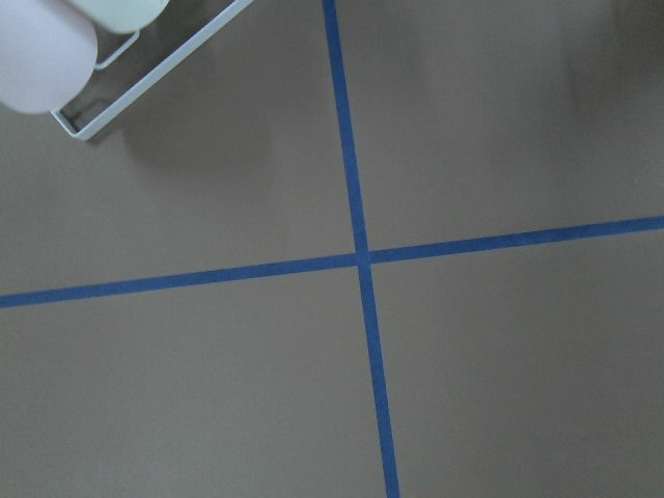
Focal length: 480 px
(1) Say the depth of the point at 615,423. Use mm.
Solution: 350
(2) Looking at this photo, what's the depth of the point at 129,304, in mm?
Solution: 368
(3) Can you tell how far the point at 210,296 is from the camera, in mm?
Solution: 364
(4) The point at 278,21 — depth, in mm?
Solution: 360
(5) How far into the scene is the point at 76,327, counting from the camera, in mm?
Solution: 370
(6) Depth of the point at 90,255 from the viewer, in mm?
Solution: 369
